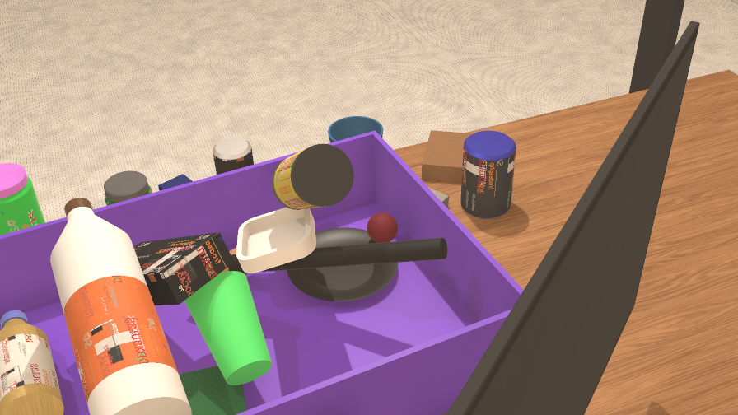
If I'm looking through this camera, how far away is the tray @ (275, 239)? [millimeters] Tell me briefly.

It's 1067 millimeters away.

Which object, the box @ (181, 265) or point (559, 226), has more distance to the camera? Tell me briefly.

That's point (559, 226).

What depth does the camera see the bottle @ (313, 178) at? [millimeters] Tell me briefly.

Close to 918 millimeters.

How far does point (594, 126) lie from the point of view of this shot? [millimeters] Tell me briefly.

It's 1399 millimeters away.

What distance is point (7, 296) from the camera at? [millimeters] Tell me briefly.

I'd say 1056 millimeters.

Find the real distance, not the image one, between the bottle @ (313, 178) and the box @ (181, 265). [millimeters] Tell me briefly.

That's roughly 172 millimeters.

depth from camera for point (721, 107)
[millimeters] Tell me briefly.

1436 millimeters from the camera.

